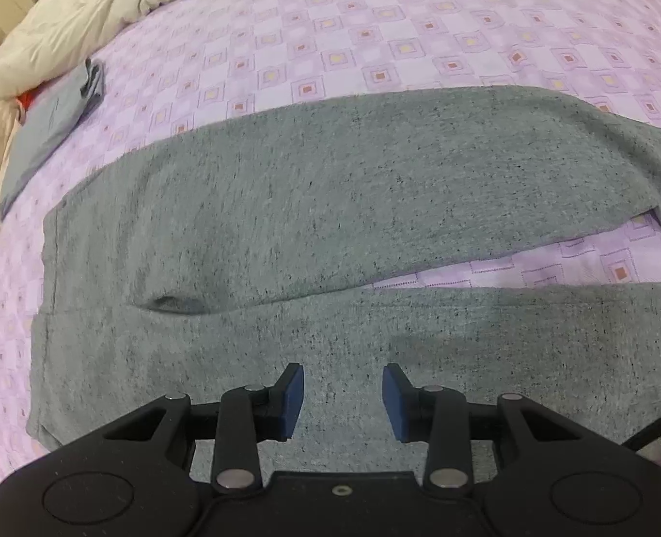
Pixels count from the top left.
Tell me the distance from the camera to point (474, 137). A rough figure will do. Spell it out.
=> three hundred four millimetres
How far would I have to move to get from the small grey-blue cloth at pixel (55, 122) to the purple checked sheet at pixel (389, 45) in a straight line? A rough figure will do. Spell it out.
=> six hundred six millimetres
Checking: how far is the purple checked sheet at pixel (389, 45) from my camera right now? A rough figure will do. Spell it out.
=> three hundred seventy-eight millimetres
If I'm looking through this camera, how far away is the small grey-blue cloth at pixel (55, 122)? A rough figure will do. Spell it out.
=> five hundred seven millimetres
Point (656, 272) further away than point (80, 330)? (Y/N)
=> N
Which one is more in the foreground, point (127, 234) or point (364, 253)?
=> point (364, 253)
